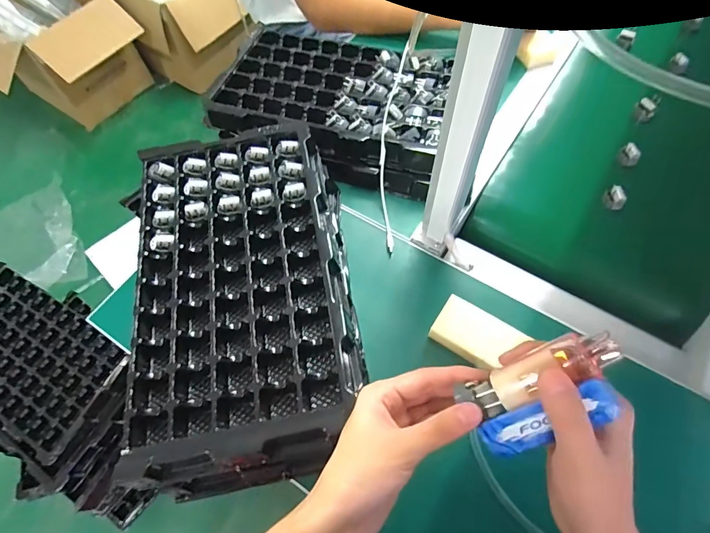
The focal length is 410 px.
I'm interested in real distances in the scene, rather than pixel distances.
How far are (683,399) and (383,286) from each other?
1.097 feet

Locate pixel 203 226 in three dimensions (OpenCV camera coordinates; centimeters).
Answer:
(-16.9, -4.5, 45.3)

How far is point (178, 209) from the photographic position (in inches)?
17.85

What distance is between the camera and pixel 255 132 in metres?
0.490

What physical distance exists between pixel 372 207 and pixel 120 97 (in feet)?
5.463

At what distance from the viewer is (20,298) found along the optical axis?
75.6 centimetres

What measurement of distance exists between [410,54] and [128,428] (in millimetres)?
581

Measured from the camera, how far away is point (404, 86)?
0.564 meters

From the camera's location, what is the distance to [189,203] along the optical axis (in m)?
0.460

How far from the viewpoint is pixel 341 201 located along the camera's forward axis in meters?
0.543

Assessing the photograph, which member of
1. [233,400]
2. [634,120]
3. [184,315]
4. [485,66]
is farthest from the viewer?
[634,120]

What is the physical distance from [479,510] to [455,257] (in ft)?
0.924

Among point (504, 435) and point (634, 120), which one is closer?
point (504, 435)

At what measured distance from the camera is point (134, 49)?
1587 mm

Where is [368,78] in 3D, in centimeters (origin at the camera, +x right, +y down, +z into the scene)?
(1.9, -26.9, 58.0)

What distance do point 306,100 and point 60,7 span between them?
1.433 meters

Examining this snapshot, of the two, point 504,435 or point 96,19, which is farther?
point 96,19

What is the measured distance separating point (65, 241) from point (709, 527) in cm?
174.4

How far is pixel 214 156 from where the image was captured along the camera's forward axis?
48.8 cm

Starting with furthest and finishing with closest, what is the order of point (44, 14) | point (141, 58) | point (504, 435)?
point (141, 58) → point (44, 14) → point (504, 435)

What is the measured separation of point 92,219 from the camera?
4.884 ft

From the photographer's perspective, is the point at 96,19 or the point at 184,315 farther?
the point at 96,19

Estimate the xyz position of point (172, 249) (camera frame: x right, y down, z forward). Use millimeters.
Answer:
(-192, -18, 429)
